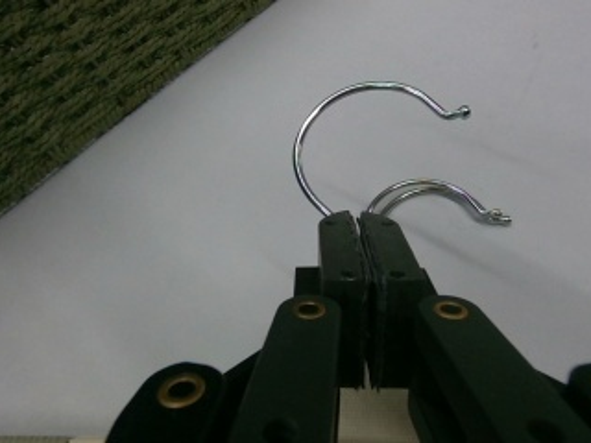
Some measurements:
1. Between pixel (325, 301) and pixel (89, 336), which is nearer the lens?
Pixel (325, 301).
2. i need the depth for pixel (588, 292)
131 millimetres.
3. Okay, pixel (325, 28) versus pixel (119, 305): which one's closer to the camera?
Pixel (119, 305).
4. How far is pixel (497, 167) from me, looking through this camera?
167 millimetres.
5. Checking: how far is pixel (104, 163) from my camera right now?
232 millimetres.
